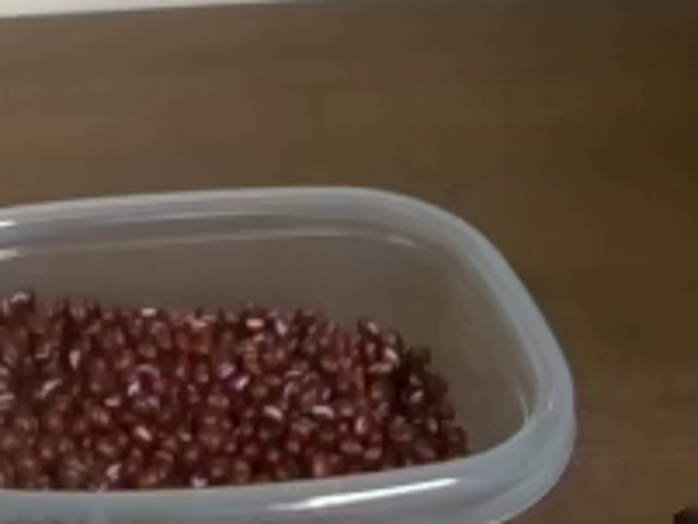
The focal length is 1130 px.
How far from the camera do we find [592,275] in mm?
438

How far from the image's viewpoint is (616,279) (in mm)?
437

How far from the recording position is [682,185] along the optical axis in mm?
495

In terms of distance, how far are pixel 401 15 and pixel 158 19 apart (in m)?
0.132

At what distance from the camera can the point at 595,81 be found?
0.570 metres

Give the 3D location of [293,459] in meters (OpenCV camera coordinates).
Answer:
(-0.015, 0.050, 0.295)

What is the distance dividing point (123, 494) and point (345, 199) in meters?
0.124

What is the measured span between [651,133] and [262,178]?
0.583 ft

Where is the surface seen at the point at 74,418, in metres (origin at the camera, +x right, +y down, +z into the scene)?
(-0.069, 0.039, 0.280)

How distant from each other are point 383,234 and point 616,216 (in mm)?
174

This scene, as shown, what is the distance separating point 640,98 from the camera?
0.559m

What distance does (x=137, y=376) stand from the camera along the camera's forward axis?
30.0 centimetres

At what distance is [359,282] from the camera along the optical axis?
0.331 meters

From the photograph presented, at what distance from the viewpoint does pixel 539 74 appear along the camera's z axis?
1.883ft

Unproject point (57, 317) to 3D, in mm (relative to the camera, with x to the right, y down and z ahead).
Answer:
(-80, 16, 305)

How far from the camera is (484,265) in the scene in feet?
0.997
